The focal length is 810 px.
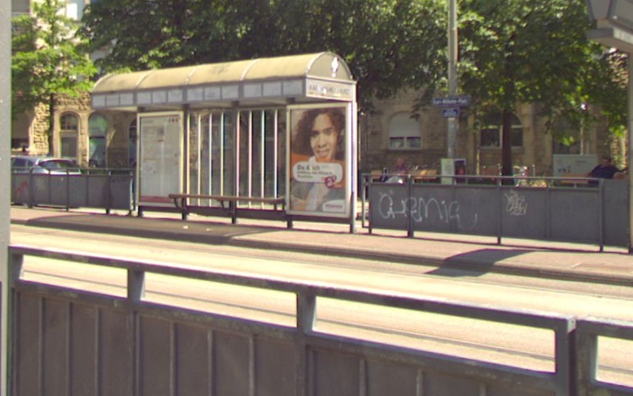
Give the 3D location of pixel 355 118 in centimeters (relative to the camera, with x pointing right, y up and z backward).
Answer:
(61, 128, -1354)

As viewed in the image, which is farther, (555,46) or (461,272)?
(555,46)

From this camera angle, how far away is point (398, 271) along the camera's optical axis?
34.4 feet

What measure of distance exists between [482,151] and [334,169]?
99.7 ft

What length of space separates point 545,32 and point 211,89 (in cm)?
1441

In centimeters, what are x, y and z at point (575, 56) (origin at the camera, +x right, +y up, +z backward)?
(814, 440, -2681)

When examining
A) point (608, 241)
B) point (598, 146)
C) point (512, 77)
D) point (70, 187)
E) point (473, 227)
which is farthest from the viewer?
point (598, 146)

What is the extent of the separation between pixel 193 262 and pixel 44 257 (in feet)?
7.52

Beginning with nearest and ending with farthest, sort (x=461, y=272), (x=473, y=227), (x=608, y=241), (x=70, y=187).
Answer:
(x=461, y=272) < (x=608, y=241) < (x=473, y=227) < (x=70, y=187)

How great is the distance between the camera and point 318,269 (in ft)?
34.9

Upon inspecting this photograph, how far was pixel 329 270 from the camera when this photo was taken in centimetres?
1077

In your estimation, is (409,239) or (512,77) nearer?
(409,239)

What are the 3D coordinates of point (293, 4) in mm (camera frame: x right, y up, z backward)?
(-711, 5530, -23684)

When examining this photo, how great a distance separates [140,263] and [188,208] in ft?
15.7

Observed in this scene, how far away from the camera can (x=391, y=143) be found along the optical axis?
44582 millimetres

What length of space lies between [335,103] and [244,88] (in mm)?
1640

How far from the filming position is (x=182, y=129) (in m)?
15.8

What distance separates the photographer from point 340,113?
13.6m

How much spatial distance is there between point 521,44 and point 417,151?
19.3 metres

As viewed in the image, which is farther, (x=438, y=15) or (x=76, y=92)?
(x=76, y=92)

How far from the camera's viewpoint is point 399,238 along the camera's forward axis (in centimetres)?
1307

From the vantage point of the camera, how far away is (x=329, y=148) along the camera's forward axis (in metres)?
13.7

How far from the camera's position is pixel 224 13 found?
83.4ft
